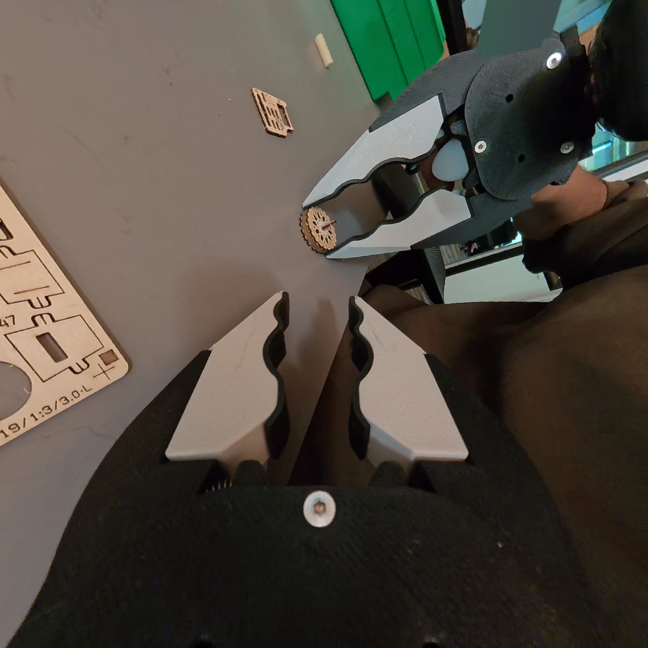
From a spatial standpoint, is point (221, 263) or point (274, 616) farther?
point (221, 263)

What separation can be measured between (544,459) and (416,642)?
0.175 m

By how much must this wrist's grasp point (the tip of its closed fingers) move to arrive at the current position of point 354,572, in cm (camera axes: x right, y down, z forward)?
(0.5, 5.4, -11.0)

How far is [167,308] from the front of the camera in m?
0.114

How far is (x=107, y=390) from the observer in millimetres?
93

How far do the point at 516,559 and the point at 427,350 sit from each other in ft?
0.702

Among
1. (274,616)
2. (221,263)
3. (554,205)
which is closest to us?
(274,616)

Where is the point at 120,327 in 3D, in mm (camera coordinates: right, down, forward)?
(-74, 1, 100)

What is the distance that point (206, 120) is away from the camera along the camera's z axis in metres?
0.150

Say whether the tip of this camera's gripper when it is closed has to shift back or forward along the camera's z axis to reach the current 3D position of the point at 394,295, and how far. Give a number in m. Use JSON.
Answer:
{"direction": "forward", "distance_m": 0.157}

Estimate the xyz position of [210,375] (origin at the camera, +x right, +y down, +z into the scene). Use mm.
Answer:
(-35, 16, 84)

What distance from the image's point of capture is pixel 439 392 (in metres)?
0.079

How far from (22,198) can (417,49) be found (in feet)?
1.519

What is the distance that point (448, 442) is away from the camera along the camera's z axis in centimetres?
6.6

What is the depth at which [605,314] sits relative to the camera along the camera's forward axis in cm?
20.2

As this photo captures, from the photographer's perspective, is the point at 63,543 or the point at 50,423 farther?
the point at 50,423

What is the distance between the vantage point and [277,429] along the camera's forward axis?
0.074m

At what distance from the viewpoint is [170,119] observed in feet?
0.435

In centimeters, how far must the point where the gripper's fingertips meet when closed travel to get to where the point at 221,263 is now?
5.7

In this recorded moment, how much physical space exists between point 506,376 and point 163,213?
0.240m

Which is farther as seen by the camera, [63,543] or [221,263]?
[221,263]

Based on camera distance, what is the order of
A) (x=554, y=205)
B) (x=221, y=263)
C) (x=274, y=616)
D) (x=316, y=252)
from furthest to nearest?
(x=554, y=205)
(x=316, y=252)
(x=221, y=263)
(x=274, y=616)

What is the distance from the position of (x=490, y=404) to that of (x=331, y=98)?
0.332m

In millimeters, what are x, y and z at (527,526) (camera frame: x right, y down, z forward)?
(39, 38, 52)

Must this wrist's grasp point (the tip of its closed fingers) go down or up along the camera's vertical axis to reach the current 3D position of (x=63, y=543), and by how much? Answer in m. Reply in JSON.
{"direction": "down", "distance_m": 0.054}

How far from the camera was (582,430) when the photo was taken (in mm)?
161

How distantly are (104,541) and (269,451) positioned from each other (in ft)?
0.114
